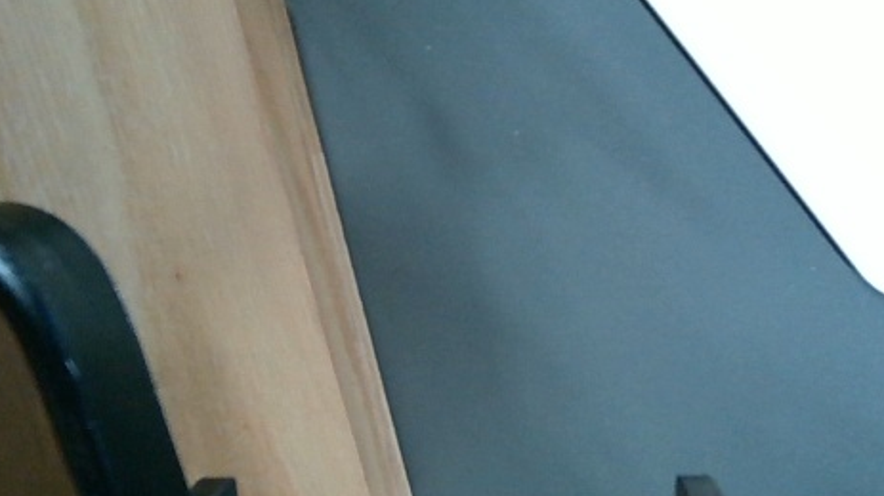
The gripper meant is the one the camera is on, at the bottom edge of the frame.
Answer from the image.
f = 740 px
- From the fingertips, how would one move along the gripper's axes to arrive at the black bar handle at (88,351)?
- left by 42 millimetres / up by 46 millimetres / back by 57 millimetres
